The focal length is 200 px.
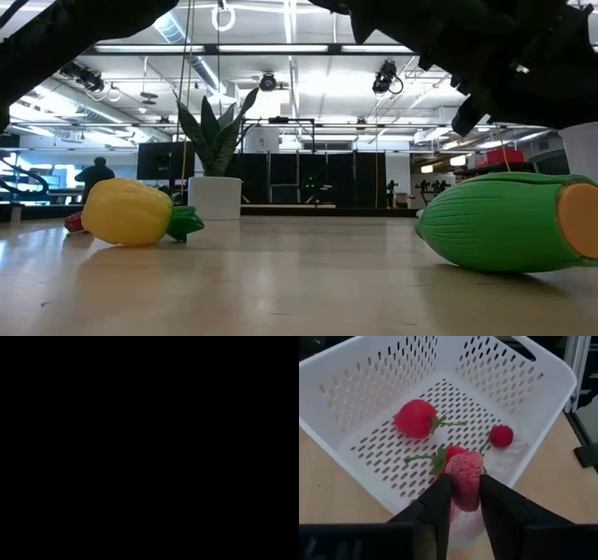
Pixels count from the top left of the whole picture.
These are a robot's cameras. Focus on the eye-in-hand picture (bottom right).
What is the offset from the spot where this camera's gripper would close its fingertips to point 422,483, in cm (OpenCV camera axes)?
(-3.5, 1.6, 9.3)

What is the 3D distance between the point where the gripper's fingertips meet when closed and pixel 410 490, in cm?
10.1

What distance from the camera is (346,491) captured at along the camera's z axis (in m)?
0.184

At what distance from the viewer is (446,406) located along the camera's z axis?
0.813ft

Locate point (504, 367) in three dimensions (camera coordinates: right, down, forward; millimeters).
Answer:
(61, -87, 218)

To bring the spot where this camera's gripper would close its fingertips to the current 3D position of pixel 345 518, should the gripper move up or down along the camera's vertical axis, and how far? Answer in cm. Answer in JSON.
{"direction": "down", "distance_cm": 4.2}

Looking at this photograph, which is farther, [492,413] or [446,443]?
[492,413]

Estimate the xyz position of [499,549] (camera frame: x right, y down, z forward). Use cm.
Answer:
(2.0, 4.0, 7.8)

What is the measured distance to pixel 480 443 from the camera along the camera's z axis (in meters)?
0.237

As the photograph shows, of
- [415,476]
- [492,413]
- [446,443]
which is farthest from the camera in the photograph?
[492,413]

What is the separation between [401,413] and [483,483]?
0.137m

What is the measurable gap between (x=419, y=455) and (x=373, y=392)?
0.252 feet

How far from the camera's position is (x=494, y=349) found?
8.54 inches

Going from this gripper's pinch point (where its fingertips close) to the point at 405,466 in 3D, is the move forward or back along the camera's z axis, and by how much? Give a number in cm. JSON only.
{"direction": "forward", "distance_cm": 10.0}

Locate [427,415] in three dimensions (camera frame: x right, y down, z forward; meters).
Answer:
(-0.021, -0.033, 0.205)

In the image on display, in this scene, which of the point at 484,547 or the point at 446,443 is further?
the point at 446,443

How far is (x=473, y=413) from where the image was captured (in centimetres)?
25.2

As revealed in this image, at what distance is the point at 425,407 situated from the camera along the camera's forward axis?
206 mm

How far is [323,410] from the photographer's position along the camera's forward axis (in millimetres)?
156

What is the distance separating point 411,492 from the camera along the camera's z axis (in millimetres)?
196

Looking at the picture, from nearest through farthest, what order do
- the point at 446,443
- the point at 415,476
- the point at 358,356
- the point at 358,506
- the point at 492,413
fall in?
the point at 358,356 → the point at 358,506 → the point at 415,476 → the point at 446,443 → the point at 492,413

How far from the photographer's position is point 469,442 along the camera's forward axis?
232mm

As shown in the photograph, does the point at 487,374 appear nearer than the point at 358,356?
No

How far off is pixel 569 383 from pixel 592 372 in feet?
0.863

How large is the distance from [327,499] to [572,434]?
297mm

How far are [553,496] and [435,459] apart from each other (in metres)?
0.138
